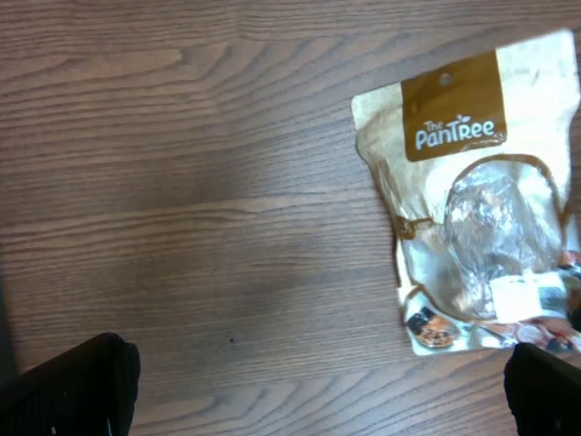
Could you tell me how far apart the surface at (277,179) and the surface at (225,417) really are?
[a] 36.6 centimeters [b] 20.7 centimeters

b

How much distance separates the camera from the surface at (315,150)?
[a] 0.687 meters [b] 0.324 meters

b

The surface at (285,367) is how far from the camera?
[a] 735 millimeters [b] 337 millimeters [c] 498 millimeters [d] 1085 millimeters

b

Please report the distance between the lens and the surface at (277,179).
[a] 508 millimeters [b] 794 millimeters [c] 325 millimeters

c

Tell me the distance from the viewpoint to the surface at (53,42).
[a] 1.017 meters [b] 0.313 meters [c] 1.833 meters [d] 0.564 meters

b

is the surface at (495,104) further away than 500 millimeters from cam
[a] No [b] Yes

a

